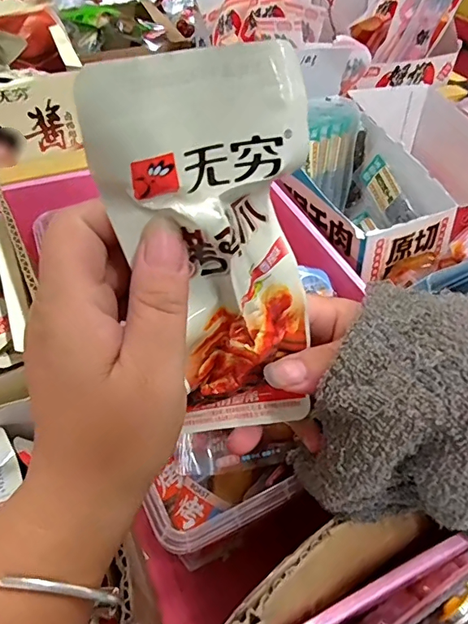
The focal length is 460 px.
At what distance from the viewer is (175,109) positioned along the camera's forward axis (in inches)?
5.46

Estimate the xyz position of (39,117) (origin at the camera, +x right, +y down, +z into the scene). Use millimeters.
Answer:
(-179, -179, 423)

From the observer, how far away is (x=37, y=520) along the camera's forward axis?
0.496ft

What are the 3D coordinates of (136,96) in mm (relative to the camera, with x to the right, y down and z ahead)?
(-28, -61, 129)

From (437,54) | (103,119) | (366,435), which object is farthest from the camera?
(437,54)

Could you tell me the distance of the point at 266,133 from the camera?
154 millimetres

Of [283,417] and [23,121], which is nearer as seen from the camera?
[283,417]

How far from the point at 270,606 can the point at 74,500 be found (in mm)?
106

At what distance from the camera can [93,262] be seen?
0.150 meters

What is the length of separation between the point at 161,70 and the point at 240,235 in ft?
0.204

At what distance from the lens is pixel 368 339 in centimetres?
18.7

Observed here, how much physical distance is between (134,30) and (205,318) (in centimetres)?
57.4

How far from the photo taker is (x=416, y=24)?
1.756ft

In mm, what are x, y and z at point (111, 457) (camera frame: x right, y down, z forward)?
(-40, 48, 152)

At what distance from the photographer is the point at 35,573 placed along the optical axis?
0.484 ft

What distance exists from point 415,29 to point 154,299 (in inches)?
22.15

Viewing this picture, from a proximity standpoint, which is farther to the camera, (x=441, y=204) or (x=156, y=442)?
(x=441, y=204)

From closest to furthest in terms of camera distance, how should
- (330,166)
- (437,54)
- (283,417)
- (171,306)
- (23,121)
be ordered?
1. (171,306)
2. (283,417)
3. (23,121)
4. (330,166)
5. (437,54)

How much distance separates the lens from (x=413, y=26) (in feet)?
1.756

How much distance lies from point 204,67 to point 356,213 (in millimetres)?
413

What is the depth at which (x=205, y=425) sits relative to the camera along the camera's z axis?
221mm

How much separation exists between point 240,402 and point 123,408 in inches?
3.45

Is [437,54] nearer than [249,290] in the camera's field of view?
No
